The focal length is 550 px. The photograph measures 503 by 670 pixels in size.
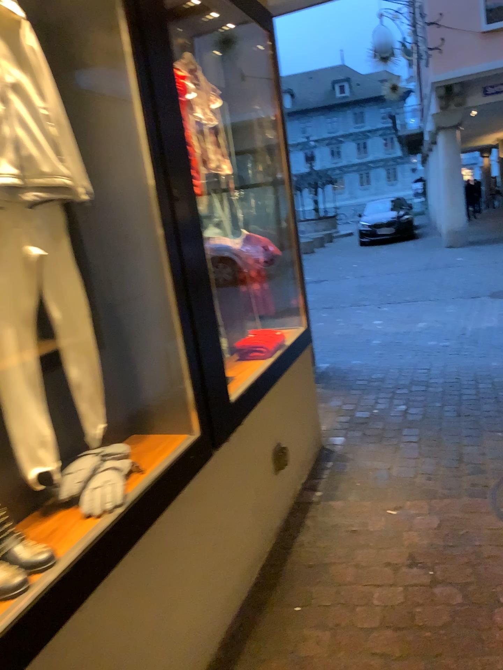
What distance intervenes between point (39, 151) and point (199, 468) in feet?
3.30

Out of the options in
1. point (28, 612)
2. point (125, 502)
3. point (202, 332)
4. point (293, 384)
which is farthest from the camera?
point (293, 384)

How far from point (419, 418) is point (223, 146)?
6.30 ft

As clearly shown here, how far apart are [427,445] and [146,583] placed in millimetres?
1941

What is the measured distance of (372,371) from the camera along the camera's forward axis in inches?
169

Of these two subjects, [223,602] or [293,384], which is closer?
[223,602]

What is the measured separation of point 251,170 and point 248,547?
277 cm

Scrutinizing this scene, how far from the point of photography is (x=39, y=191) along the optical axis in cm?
137

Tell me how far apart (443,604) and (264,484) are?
745 millimetres

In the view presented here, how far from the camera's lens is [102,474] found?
1438 millimetres

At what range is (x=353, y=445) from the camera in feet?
10.0

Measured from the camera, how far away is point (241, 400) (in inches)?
78.0

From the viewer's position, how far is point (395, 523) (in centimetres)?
225

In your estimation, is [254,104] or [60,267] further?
[254,104]

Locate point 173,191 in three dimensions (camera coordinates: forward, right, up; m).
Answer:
(1.68, -0.24, 0.42)

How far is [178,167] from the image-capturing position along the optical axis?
5.56 ft

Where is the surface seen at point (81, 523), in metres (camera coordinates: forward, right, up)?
(1.26, -0.39, -0.45)

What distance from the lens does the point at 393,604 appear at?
5.92 ft

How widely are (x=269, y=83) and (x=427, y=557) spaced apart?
134 inches

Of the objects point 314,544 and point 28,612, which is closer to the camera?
point 28,612

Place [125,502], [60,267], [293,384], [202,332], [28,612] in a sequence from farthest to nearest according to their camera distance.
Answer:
1. [293,384]
2. [202,332]
3. [60,267]
4. [125,502]
5. [28,612]

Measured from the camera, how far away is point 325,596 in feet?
6.17

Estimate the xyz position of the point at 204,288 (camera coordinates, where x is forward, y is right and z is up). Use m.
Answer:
(1.77, -0.15, 0.13)
